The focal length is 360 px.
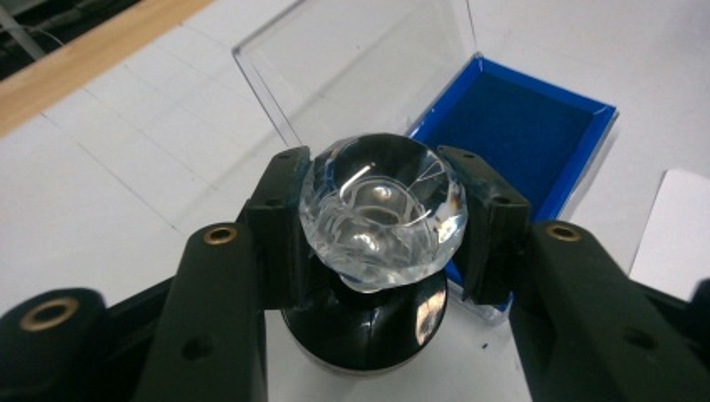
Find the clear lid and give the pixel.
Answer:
[352,57]

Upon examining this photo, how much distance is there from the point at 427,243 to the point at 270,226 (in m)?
0.04

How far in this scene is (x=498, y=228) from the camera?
0.08 m

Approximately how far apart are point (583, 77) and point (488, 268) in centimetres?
20.5

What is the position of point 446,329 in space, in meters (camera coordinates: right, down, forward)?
(0.039, 0.055, 0.157)

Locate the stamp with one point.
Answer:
(380,226)

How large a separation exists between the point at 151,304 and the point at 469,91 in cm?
19.3

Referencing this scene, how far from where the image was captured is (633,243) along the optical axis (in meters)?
0.17

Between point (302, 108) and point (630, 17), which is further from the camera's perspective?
point (630, 17)

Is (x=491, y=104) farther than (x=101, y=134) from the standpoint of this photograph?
No

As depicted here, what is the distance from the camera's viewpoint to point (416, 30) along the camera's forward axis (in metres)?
0.27

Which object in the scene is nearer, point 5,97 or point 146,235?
point 146,235

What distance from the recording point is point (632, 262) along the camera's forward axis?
0.17 meters

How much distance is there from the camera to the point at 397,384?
0.15 m

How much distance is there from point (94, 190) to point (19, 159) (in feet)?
0.21

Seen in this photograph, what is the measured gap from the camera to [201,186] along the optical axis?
0.21 metres

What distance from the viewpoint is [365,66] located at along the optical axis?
0.818 feet

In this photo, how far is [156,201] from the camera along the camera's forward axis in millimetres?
203

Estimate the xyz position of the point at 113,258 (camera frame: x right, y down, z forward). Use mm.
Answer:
(-125, 29, 186)
